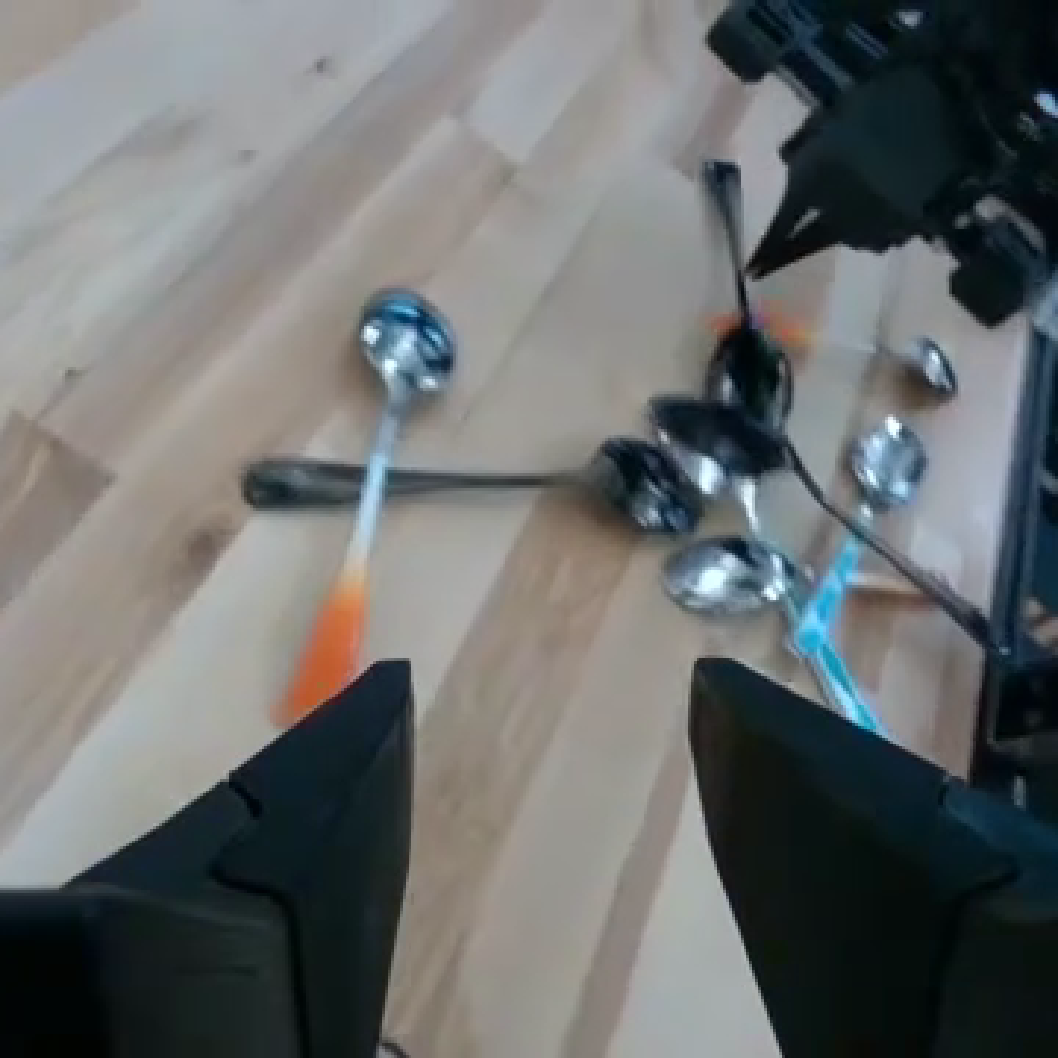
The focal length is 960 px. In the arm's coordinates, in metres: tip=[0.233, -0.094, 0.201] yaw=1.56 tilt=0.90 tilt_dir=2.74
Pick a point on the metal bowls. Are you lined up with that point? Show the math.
Metal bowls: pixel (398, 336)
Going straight down, the gripper lands at: (196, 891)
Gap right in the picture ≈ 0.054 m
Gap up in the picture ≈ 0.215 m
Picture right, in the arm's axes = (cos(yaw), sin(yaw)) = (cos(1.56), sin(1.56)) = (0.011, 1.000)
Picture up, in the arm's axes = (-sin(yaw), cos(yaw)) = (-1.000, 0.011)
Move = gap right × picture right + gap up × picture up = 0.054 × (0.011, 1.000) + 0.215 × (-1.000, 0.011) = (-0.214, 0.056) m
Goal = tip + move = (0.233, -0.094) + (-0.214, 0.056) = (0.019, -0.038) m
Length of the move = √((-0.214)² + 0.056²) = 0.221 m
Lined up (within 0.02 m)? 0.221 ≥ 0.02, so no
